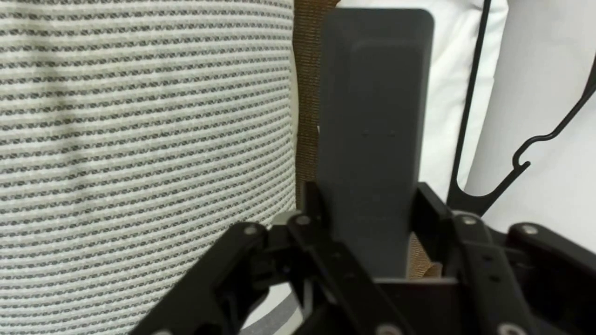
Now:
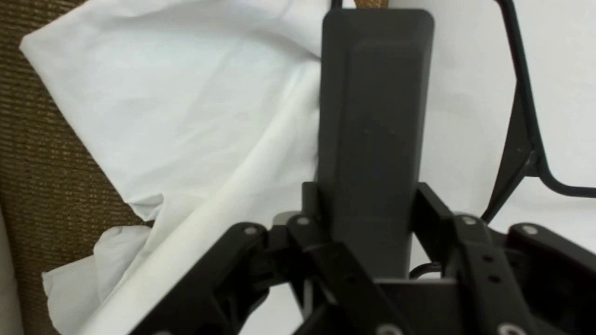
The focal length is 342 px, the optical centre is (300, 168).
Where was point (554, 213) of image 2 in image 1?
out of view
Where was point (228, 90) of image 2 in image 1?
hidden
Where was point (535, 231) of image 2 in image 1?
on the gripper
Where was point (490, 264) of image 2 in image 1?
on the gripper
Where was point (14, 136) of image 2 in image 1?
[312, 54]
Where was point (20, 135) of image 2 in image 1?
[316, 53]
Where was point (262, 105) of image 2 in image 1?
[443, 35]
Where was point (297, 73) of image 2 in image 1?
[464, 16]
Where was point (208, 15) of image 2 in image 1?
out of view
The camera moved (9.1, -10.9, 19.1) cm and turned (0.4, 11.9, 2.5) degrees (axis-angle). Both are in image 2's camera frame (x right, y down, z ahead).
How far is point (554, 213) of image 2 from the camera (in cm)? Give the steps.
Same point in image 1: out of view, so can't triangulate
Estimated depth ≈ 27.4 cm
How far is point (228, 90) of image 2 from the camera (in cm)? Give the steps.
Same point in image 1: hidden, so can't triangulate
Estimated depth ≈ 19.6 cm
